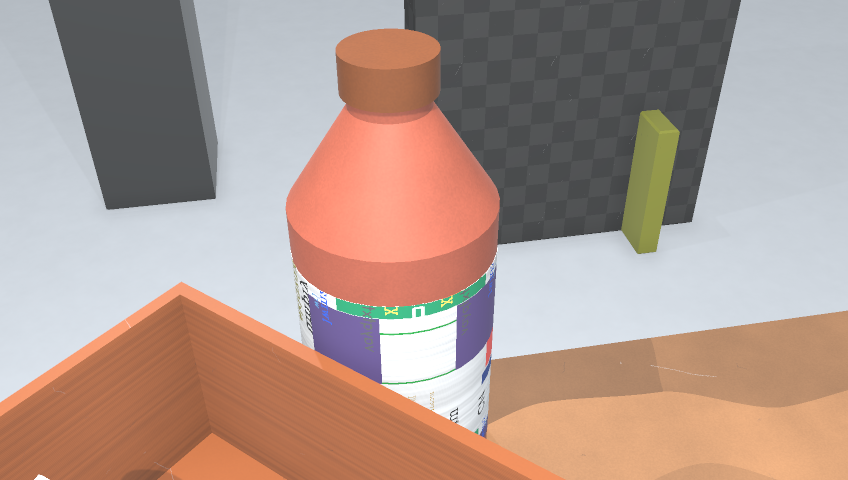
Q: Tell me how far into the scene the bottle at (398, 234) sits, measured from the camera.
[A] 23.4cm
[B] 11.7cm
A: A
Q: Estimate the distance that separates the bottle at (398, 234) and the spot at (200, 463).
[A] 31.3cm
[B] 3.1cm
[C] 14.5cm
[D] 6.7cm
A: C
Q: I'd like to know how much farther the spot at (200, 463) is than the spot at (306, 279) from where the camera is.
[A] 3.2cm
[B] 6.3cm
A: B
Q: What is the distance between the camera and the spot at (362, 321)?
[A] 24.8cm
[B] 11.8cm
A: A
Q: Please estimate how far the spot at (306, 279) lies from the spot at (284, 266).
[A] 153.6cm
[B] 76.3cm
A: A
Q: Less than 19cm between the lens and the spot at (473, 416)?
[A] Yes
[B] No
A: B
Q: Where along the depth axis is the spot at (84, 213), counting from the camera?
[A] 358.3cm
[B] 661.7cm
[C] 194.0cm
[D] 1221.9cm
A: C
